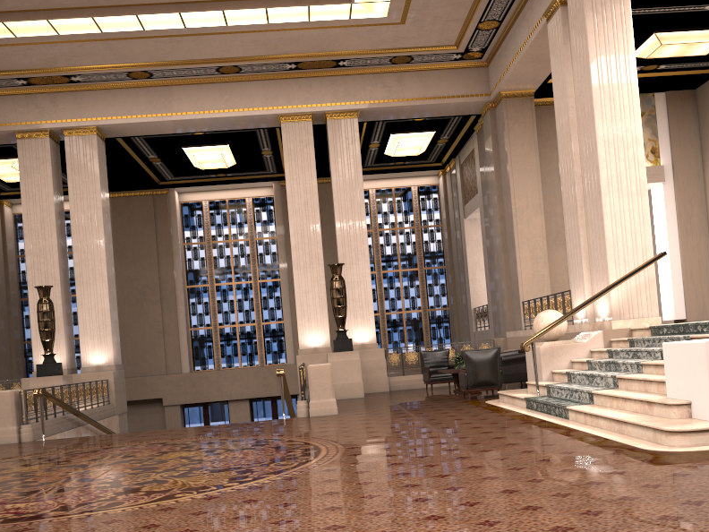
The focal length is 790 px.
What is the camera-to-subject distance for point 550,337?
11533 mm

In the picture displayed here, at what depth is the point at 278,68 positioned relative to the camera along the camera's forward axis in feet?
58.0

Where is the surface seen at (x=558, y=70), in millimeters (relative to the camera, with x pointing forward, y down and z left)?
(13204, -3197, -3347)

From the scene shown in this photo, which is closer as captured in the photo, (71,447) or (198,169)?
(71,447)

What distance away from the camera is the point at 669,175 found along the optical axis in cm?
1842

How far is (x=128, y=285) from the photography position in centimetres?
2411

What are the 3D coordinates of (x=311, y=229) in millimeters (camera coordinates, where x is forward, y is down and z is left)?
(17816, -800, 951)

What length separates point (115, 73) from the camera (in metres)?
17.2

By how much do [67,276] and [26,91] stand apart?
407 centimetres

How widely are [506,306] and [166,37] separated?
9.10m

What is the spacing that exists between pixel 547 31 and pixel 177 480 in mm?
10969

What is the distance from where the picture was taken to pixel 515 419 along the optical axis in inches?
363

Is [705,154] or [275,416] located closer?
[705,154]

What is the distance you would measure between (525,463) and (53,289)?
1393cm

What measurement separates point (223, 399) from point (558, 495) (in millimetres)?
19732

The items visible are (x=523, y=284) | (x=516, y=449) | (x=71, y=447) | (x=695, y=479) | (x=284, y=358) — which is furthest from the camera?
(x=284, y=358)

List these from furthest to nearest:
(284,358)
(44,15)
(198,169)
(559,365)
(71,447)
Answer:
(284,358) → (198,169) → (44,15) → (559,365) → (71,447)

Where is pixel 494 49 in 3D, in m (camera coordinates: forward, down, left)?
(17.45, -4.65, -3.03)

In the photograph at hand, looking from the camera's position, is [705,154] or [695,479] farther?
[705,154]

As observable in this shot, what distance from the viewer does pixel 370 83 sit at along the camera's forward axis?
18077 millimetres

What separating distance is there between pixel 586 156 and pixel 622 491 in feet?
27.1

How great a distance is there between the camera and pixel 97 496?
20.3 ft

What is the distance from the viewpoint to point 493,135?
18.3 meters
